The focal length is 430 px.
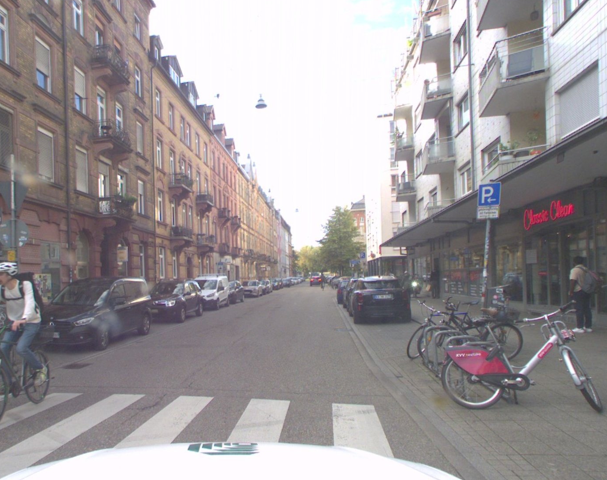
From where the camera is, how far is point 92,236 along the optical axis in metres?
17.8

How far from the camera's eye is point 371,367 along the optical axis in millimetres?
7614

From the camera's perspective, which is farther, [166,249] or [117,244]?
[166,249]

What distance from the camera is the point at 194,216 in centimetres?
3431

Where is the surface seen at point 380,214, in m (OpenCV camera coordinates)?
(7.55, -2.53, 49.40)

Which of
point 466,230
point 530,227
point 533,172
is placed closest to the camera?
point 533,172

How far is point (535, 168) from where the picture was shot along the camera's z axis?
1042 centimetres

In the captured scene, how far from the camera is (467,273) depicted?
68.6 ft

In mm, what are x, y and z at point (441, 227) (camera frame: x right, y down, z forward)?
(6035, -448, 21710)

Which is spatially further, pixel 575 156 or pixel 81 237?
pixel 81 237

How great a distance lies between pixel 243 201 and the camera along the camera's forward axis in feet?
189

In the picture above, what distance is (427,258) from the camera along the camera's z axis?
28.3 m

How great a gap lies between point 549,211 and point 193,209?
26.2 metres

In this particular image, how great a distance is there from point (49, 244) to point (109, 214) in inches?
206

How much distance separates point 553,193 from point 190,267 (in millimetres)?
25624

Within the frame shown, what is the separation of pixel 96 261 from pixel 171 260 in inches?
409

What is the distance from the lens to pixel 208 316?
1817 cm

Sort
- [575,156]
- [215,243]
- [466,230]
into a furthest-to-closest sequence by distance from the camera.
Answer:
[215,243] → [466,230] → [575,156]

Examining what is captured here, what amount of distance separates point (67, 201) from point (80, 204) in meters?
0.72

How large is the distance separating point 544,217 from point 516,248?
4197 millimetres

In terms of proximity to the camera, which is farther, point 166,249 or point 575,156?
point 166,249

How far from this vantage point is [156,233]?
25.9 m

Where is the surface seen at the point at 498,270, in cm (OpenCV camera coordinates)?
(683, 119, 1749)
